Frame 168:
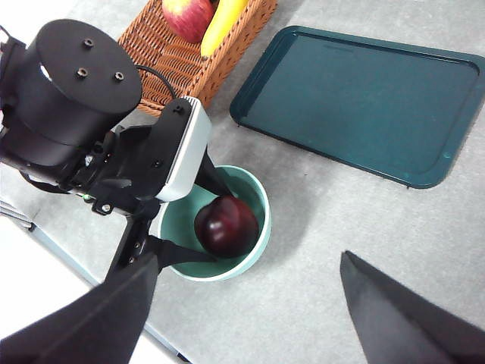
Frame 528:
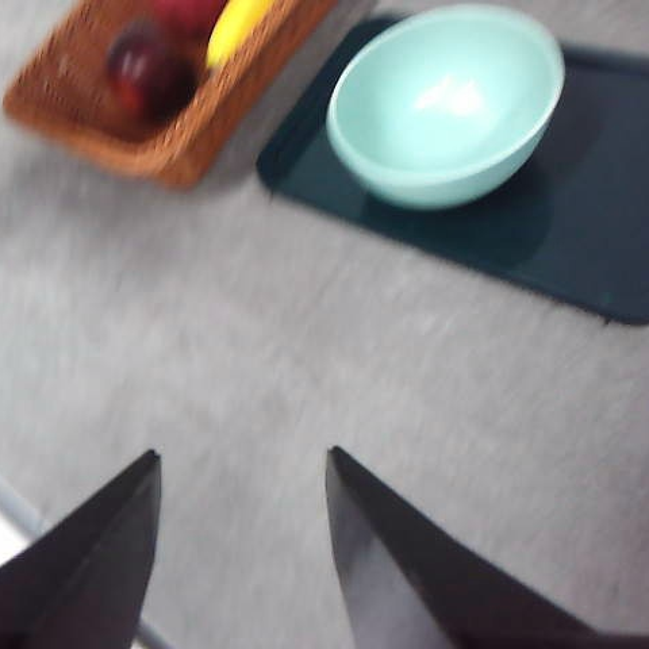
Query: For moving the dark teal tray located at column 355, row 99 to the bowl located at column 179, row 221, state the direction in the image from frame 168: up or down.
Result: down
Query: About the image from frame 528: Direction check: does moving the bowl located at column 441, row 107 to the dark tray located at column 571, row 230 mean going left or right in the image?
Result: right
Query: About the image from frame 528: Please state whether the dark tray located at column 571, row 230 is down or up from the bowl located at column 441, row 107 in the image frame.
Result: down
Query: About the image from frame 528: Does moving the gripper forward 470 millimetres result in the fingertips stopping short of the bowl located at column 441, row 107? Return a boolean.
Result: false
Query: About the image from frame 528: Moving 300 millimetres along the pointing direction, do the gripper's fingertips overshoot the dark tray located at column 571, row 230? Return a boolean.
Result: true
